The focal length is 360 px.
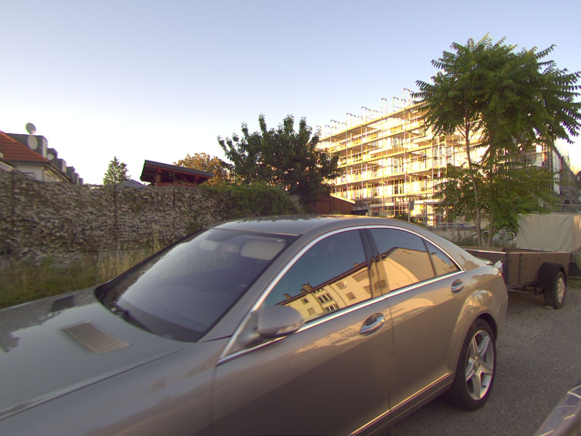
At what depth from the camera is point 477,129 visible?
404 inches

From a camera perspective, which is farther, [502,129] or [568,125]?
[568,125]

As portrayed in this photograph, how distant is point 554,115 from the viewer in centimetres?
931

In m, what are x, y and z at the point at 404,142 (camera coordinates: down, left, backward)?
(-7.74, -12.29, -38.74)

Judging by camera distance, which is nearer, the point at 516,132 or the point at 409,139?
the point at 516,132

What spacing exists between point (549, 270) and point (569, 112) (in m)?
6.20

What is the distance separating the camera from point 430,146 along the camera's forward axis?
1296 inches

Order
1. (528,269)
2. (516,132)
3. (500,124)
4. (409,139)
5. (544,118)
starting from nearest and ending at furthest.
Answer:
(528,269)
(544,118)
(500,124)
(516,132)
(409,139)

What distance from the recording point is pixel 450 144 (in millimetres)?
30665

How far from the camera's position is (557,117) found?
9429mm

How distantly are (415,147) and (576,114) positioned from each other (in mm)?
24264

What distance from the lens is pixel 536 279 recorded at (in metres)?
5.93

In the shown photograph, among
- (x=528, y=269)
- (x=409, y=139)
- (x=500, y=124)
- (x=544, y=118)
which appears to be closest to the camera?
(x=528, y=269)

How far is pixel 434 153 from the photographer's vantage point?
117 ft

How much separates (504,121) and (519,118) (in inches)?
23.8

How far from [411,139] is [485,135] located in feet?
90.9

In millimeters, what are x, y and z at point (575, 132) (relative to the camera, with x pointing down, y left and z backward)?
(-2344, -8165, -10307)

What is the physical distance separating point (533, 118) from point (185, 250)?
10.2m

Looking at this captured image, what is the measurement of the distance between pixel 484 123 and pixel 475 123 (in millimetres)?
283

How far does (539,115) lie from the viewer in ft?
30.3

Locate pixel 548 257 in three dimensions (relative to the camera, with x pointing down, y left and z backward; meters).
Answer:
(0.67, -4.50, -6.30)

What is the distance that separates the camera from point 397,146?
37.5m

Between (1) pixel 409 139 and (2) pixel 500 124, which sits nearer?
(2) pixel 500 124
